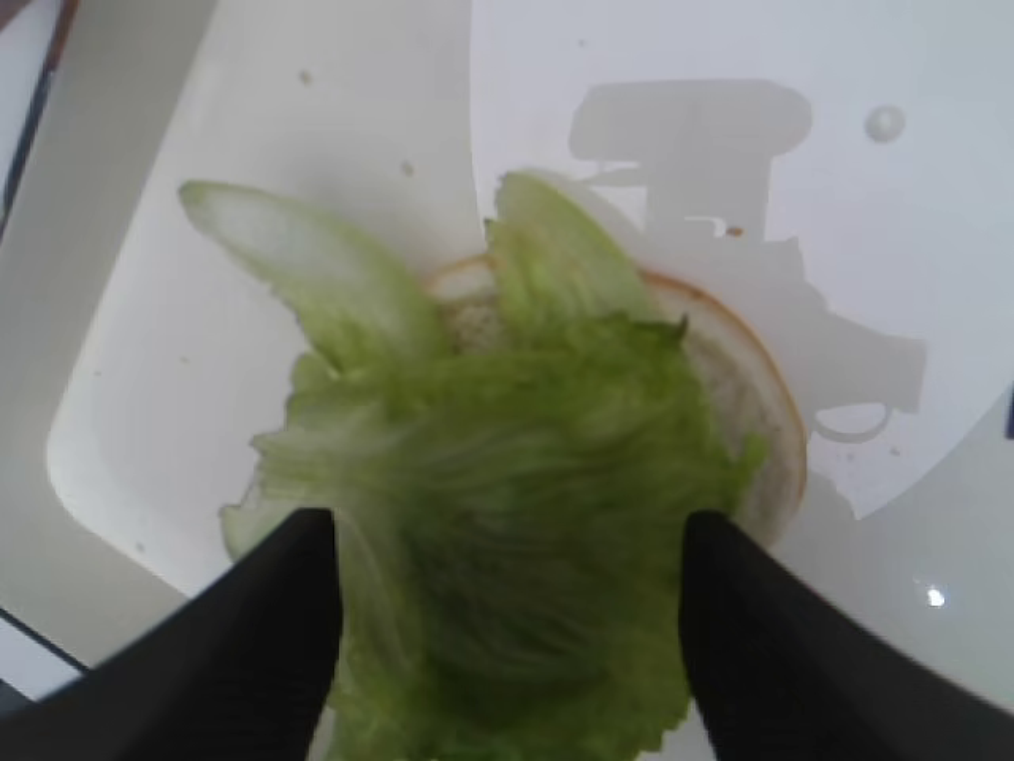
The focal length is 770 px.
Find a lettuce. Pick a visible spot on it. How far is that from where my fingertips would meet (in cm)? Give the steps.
Where the fingertips would meet: pixel (509, 570), depth ≈ 11.9 cm
Lettuce: pixel (512, 490), depth ≈ 12.4 cm
Forward = object depth - fingertip depth = 12.4 - 11.9 = 0.5 cm
Right of the fingertips ≈ 0.0 cm
Down from the fingertips ≈ -1.2 cm
Total distance = √(forward² + right² + down²) = √(0.5² + 0.0² + (-1.2)²) = 1.3 cm
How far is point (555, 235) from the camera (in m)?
0.133
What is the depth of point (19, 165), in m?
0.142
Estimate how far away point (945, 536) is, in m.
0.148
